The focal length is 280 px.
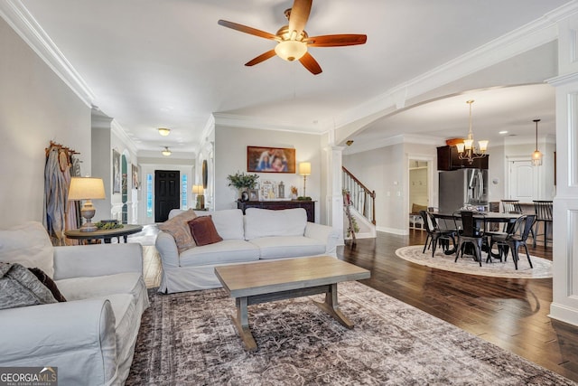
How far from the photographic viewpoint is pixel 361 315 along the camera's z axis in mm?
2633

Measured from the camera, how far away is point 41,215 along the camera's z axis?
311 centimetres

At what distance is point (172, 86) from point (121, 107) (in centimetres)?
176

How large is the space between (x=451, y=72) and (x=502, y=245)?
3131 millimetres

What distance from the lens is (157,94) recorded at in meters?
4.66

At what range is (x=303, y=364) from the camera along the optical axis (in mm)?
1879

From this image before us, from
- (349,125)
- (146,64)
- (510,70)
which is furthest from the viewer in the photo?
(349,125)

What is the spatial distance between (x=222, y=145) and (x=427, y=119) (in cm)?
447

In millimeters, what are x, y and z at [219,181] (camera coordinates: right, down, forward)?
(-1445, -242, 5773)

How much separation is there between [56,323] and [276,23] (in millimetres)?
2847

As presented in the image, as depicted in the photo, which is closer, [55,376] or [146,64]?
[55,376]

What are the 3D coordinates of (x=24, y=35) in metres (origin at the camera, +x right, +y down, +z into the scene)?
(-2.56, -1.52, 2.71)

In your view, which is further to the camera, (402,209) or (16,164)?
(402,209)

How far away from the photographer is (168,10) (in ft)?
8.28

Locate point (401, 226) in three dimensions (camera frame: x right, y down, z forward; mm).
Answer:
(3123, 928, 7766)

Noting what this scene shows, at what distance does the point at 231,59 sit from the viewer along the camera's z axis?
3449 mm

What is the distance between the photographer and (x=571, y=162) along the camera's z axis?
247cm

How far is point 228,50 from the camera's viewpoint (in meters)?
3.23

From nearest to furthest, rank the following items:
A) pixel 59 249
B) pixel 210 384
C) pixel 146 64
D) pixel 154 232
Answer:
pixel 210 384 → pixel 59 249 → pixel 146 64 → pixel 154 232

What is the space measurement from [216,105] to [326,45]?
125 inches

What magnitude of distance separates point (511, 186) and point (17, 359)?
10482mm

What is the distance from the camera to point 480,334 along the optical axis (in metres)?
2.27

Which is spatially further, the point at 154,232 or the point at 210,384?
the point at 154,232
